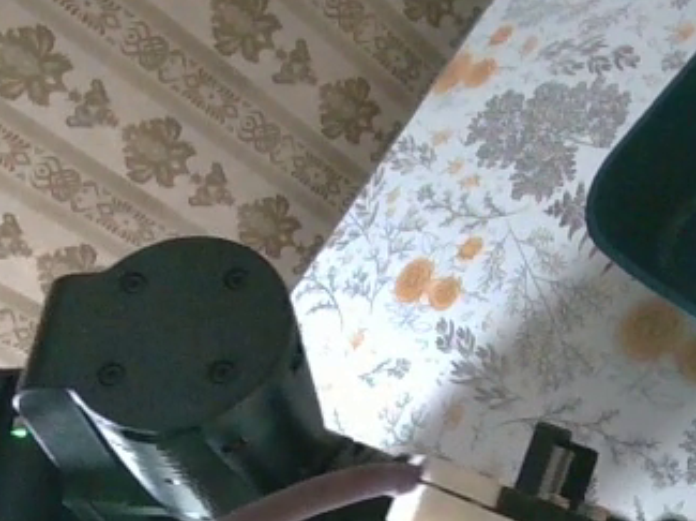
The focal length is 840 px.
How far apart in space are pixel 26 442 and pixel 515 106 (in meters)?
0.516

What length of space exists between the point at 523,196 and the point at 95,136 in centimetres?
37.7

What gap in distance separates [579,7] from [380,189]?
22.1 cm

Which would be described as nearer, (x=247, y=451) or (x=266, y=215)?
(x=247, y=451)

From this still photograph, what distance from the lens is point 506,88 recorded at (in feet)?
2.301

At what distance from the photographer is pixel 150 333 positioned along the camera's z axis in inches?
7.90

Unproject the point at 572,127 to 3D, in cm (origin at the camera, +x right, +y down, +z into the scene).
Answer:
(16.3, -9.6, 62.1)

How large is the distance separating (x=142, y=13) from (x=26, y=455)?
0.548 m

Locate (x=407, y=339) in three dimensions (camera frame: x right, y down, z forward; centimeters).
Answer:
(4.5, 6.0, 63.2)

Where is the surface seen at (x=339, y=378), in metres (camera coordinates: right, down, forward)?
(-0.007, 0.095, 0.668)

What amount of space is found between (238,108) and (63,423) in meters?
0.615

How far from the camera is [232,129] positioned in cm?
79.6

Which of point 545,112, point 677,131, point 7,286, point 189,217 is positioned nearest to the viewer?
point 677,131

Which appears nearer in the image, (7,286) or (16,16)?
(16,16)

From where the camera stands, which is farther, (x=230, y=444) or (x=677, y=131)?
(x=677, y=131)

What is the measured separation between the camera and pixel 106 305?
0.681 ft

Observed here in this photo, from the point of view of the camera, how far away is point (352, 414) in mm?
635

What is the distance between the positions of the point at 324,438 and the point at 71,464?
7.0 cm

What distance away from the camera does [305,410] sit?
8.40 inches

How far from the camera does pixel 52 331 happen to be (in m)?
0.205

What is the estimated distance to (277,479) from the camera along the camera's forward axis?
21.5 centimetres

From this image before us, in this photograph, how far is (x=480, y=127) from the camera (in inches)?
27.60

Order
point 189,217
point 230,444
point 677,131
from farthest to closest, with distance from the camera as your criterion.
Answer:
point 189,217 → point 677,131 → point 230,444
